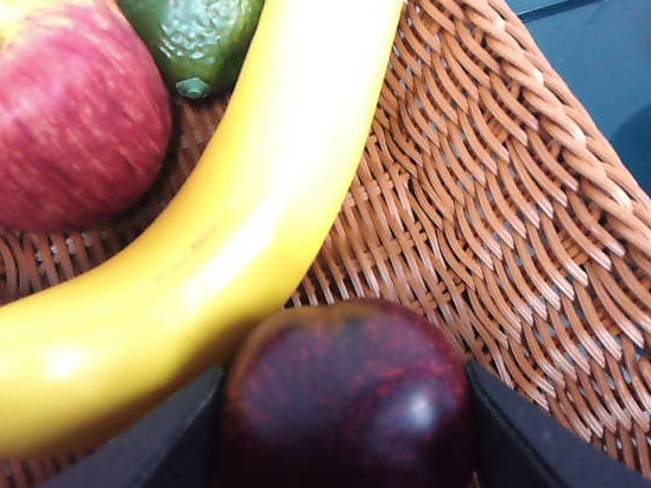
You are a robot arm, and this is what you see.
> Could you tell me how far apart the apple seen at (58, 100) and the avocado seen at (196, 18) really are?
approx. 5.4 centimetres
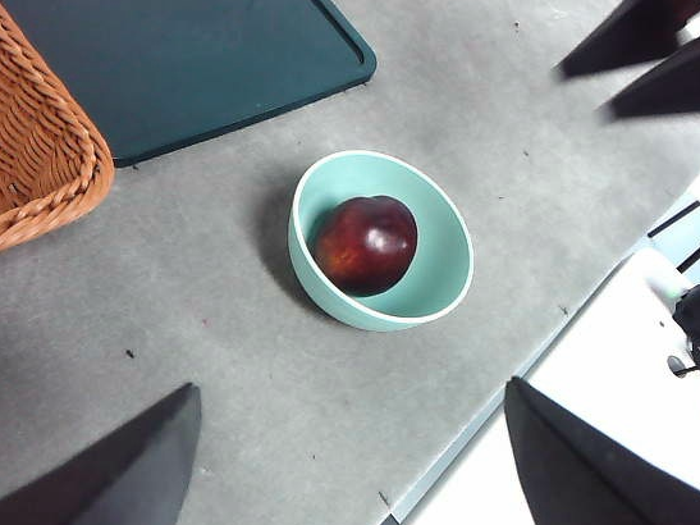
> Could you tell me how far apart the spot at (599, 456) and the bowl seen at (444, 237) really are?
approx. 30.4 centimetres
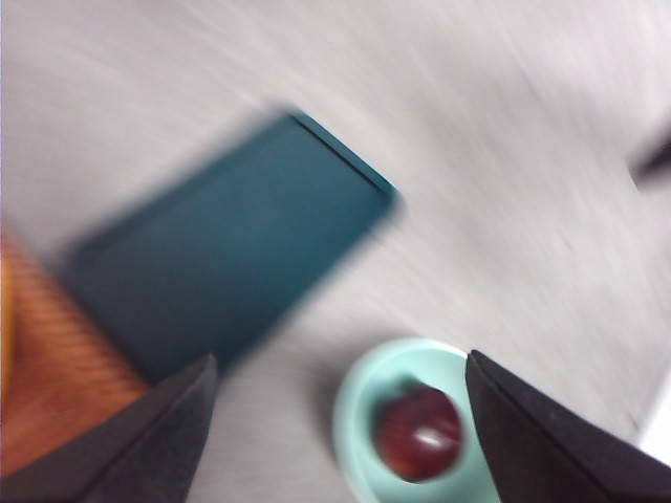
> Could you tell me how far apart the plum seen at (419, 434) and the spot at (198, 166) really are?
approx. 30.2 centimetres
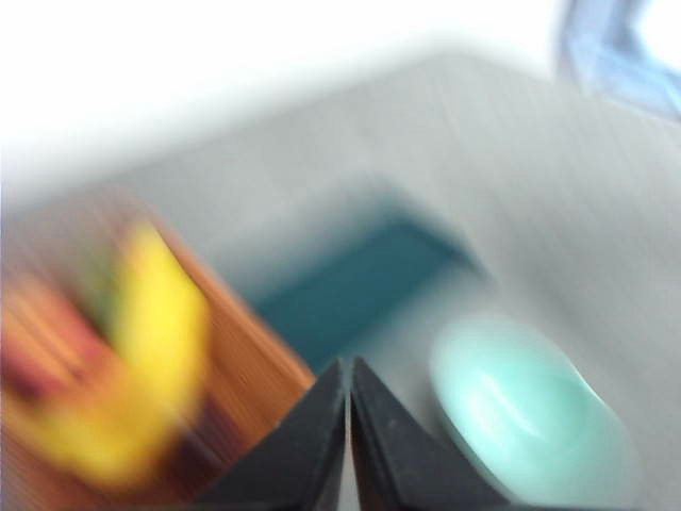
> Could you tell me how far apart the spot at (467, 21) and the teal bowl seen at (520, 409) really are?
approx. 89.0 centimetres
